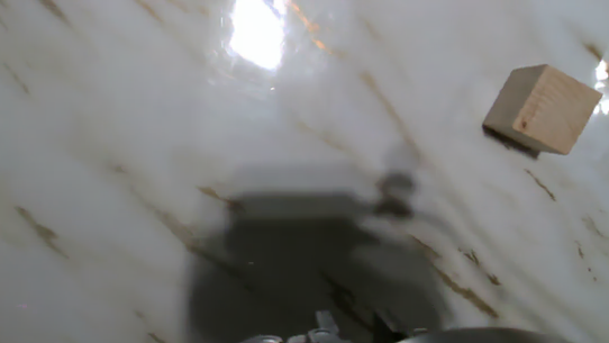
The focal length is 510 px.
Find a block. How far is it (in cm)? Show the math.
Pixel: (542, 110)
Opposite edges: (503, 88), (581, 131)
Span in pixels = sqrt((581 - 503)^2 + (131 - 88)^2) = 89 px
True span ≈ 6.4 cm
Distance from the camera = focal length * true span / span in pixels = 510 * 6.4 / 89 = 36.7 cm
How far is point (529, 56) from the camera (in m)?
0.400
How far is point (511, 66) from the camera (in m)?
0.402
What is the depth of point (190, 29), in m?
0.392
